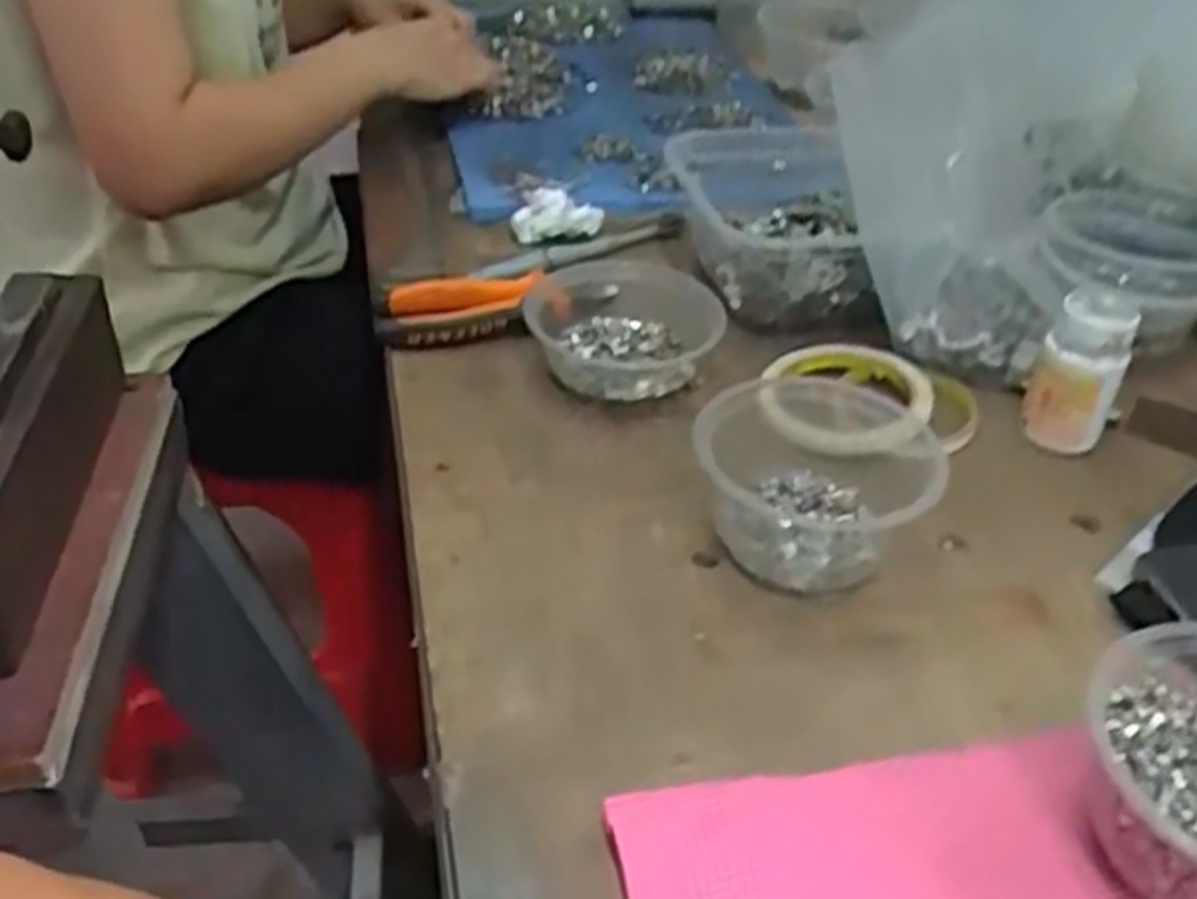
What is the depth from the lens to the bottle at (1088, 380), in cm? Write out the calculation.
Opposite edges: (1111, 290), (1047, 450)
True size parallel to the image plane ≈ 9.3 cm
Size in the image = sqrt((1111 - 1047)^2 + (450 - 290)^2) = 172 px
Focal length ≈ 1110 px
Depth = focal length * true size / size in the image = 1110 * 9.3 / 172 = 60.0 cm
